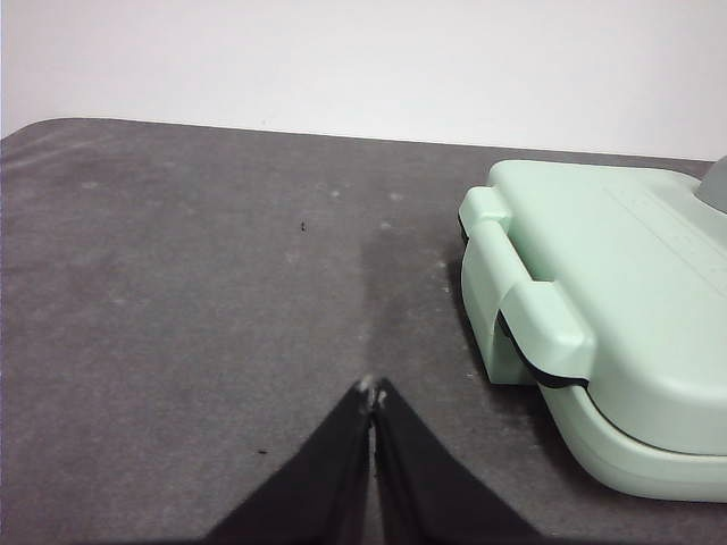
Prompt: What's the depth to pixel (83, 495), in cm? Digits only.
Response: 22.7

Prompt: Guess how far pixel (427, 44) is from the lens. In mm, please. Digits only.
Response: 655

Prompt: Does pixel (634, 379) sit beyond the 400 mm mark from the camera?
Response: No

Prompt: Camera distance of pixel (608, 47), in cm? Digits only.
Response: 66.6

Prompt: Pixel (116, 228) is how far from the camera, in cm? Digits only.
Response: 43.3

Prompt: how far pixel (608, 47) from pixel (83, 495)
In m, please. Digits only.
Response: 0.727

